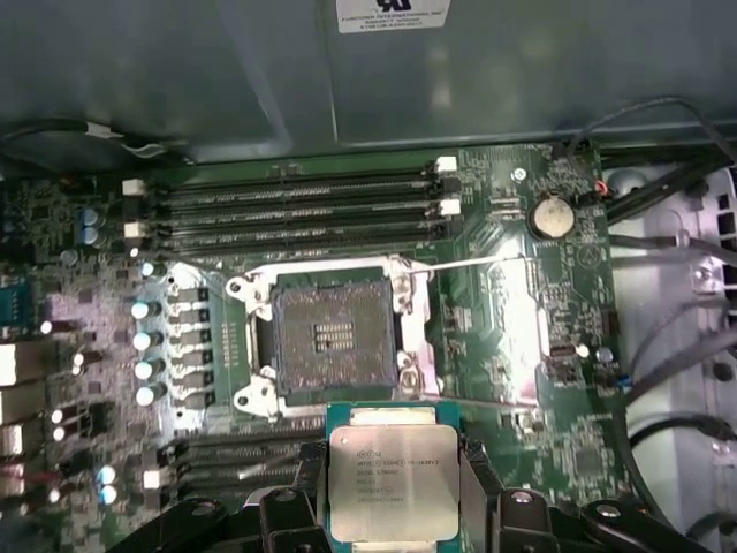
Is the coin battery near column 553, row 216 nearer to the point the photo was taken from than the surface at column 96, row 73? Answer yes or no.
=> no
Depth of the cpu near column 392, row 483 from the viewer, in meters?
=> From where the picture was taken, the cpu near column 392, row 483 is about 0.150 meters away.
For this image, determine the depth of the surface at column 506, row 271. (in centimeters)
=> The distance from the camera to the surface at column 506, row 271 is 23.0 centimeters.
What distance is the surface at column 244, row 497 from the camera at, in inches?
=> The range from the camera to the surface at column 244, row 497 is 8.6 inches.
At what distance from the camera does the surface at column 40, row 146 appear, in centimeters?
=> The surface at column 40, row 146 lies at roughly 18.9 centimeters from the camera.
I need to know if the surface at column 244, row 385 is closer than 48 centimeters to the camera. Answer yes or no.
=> yes
